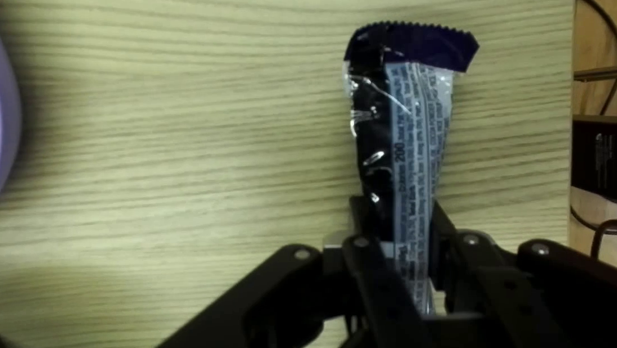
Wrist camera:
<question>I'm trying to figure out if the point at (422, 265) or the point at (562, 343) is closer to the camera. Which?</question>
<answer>That would be the point at (562, 343).</answer>
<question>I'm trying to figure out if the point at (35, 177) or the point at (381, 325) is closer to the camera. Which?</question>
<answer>That would be the point at (381, 325).</answer>
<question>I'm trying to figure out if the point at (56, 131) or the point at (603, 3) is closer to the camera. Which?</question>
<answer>That would be the point at (56, 131).</answer>
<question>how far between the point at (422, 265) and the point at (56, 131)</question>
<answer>They're about 6.2 inches apart.</answer>
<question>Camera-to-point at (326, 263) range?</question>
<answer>Around 4.9 inches.</answer>
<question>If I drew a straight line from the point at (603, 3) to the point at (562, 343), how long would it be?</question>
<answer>Roughly 45.0 inches in a straight line.</answer>
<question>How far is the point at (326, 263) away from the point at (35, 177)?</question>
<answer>5.3 inches or so.</answer>
